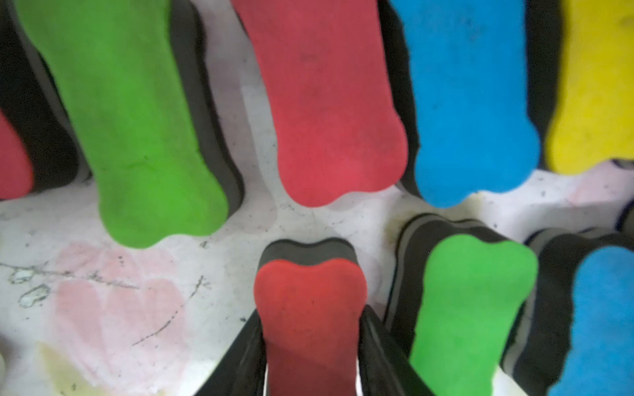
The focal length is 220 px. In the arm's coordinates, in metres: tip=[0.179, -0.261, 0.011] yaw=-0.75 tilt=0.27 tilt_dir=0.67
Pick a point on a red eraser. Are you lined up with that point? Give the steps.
Red eraser: pixel (309, 301)
Where the gripper would land: (313, 318)
Error right in the image ≈ -0.002 m
Error up in the image ≈ 0.021 m
Image right, in the arm's axes = (cos(yaw), sin(yaw)) = (cos(-0.75), sin(-0.75)) = (0.732, -0.682)
Image up, in the arm's axes = (-sin(yaw), cos(yaw)) = (0.682, 0.732)
Move = error right * image right + error up * image up = -0.002 * (0.732, -0.682) + 0.021 * (0.682, 0.732) = (0.013, 0.017) m
New position = tip + move = (0.179, -0.261) + (0.013, 0.017) = (0.192, -0.244) m
Length of the move = sqrt(0.013^2 + 0.017^2) = 0.021 m
Lined up (within 0.02 m)? 0.021 >= 0.02, so no
